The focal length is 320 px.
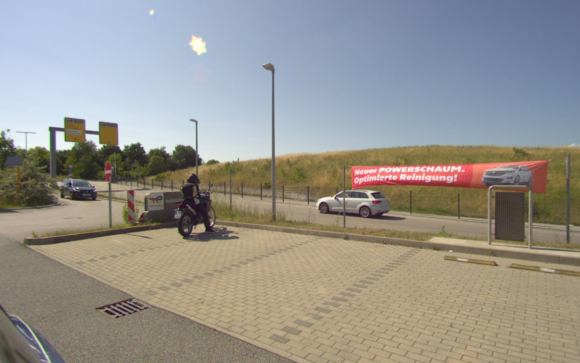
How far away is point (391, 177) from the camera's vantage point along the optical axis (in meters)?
8.94

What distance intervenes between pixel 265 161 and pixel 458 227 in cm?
3464

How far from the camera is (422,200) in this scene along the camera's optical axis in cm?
2638

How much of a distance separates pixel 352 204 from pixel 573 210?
10.7m

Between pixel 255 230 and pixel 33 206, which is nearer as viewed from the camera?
pixel 255 230

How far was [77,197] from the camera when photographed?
26017 mm

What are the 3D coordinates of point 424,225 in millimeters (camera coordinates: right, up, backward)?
(5939, -1908, -14120)

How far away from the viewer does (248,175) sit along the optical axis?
151 feet

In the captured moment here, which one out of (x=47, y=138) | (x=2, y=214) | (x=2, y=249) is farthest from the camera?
(x=47, y=138)

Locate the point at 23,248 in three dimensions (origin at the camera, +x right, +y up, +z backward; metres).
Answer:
(-6.13, -1.49, -7.38)

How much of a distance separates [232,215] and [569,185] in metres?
10.3

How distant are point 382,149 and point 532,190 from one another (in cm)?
4592

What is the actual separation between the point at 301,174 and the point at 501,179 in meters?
32.0

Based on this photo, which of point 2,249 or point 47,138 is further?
point 47,138

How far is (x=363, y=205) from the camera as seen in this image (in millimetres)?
16733

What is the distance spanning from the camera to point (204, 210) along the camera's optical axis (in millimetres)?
9149

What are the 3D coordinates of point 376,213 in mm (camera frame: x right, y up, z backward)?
(4413, -1562, -16297)

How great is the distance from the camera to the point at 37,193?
20.5 m

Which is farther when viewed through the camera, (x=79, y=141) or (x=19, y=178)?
(x=79, y=141)

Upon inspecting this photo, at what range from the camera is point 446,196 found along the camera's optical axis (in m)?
26.2

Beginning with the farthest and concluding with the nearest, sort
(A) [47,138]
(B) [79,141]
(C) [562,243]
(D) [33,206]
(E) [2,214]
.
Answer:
(B) [79,141]
(A) [47,138]
(D) [33,206]
(E) [2,214]
(C) [562,243]

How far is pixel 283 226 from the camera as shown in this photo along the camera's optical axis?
9340mm

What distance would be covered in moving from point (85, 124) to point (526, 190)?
48.1m
